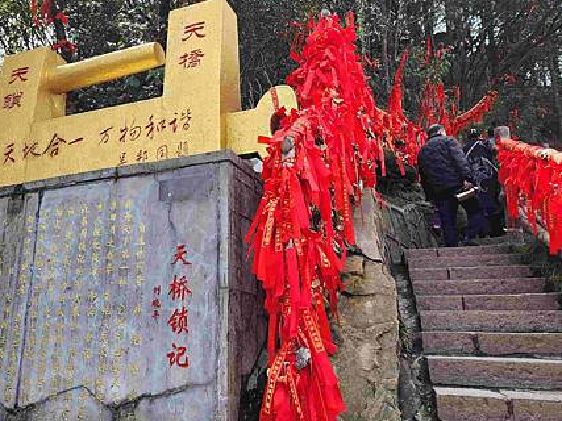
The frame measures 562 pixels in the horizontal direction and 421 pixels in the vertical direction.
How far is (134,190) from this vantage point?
3.53 meters

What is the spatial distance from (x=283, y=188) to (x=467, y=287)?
10.5ft

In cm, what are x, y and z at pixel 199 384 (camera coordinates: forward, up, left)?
(291, -105, 50)

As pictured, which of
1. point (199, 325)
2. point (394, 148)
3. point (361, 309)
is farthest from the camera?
point (394, 148)

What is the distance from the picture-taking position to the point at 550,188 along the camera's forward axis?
5516 millimetres

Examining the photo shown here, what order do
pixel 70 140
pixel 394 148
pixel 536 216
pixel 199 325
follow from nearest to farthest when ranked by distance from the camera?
pixel 199 325
pixel 70 140
pixel 536 216
pixel 394 148

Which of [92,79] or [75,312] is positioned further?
[92,79]

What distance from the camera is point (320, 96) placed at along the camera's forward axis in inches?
155

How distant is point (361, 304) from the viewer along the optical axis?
358 cm

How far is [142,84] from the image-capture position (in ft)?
28.2

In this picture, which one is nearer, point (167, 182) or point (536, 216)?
point (167, 182)

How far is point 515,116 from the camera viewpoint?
15035 mm

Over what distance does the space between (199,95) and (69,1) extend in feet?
23.8

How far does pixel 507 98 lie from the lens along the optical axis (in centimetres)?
1537

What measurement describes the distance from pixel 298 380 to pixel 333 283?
31.6 inches

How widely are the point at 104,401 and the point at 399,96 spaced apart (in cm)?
814

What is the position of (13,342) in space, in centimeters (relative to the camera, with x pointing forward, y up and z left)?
(351, -99, 200)

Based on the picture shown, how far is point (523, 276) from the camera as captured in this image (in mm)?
5585

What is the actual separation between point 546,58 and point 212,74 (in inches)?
616

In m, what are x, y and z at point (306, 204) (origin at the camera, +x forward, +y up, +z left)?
(3.07, 0.04, -0.15)

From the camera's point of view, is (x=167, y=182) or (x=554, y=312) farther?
(x=554, y=312)

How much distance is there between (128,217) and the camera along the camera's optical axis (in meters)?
3.47

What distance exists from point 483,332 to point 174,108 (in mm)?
3392
